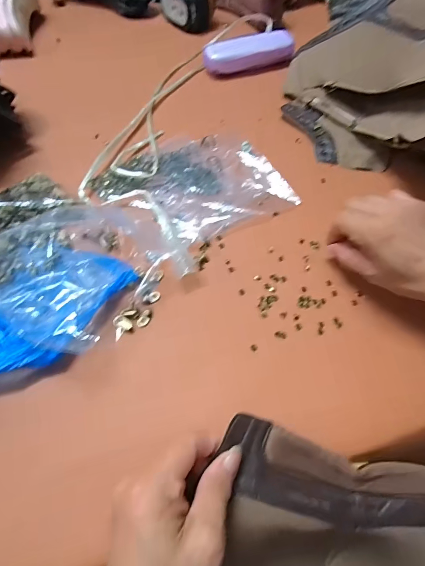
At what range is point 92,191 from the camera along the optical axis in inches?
15.33

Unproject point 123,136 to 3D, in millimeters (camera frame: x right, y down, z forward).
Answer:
(-114, -188, 439)

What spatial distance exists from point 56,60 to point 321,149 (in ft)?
1.54

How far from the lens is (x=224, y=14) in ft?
2.00

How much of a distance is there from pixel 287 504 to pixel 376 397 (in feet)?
0.39

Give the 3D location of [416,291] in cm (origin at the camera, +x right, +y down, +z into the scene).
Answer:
(16.1, 0.7, 26.8)

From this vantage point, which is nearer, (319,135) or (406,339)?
(406,339)

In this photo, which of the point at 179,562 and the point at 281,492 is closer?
the point at 179,562

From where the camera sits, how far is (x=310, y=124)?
18.08 inches

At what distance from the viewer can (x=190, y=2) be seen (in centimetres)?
56.6

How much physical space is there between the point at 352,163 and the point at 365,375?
26.2cm

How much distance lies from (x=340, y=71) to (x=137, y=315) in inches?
16.03

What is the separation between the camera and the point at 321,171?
0.42 metres

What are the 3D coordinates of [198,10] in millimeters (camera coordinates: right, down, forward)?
(-24, -461, 577)

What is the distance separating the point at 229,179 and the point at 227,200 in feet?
0.11

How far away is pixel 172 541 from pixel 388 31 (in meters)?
0.56

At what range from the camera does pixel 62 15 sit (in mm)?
648

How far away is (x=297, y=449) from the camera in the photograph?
9.30 inches

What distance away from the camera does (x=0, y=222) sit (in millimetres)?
348

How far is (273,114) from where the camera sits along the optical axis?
46.8cm

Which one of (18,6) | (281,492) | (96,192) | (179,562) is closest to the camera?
(179,562)

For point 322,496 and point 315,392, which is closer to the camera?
point 322,496

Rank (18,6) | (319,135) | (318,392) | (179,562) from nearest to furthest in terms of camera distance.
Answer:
(179,562), (318,392), (319,135), (18,6)
